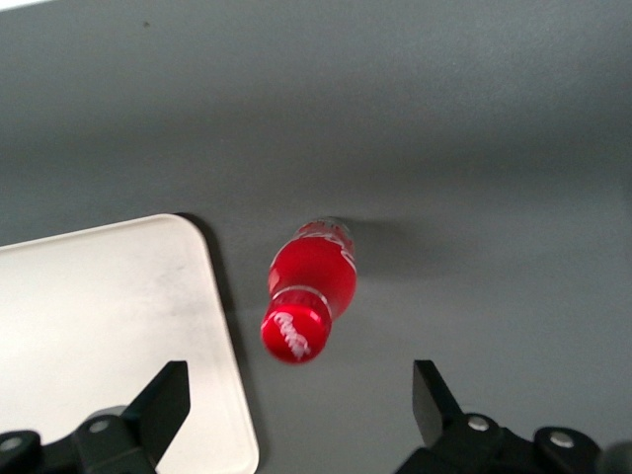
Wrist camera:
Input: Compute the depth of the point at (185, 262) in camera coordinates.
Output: Roughly 33.4 cm.
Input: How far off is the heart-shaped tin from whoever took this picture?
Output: Not in the image.
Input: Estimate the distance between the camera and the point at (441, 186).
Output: Roughly 31.4 cm.
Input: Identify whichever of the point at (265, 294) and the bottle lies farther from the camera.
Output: The point at (265, 294).
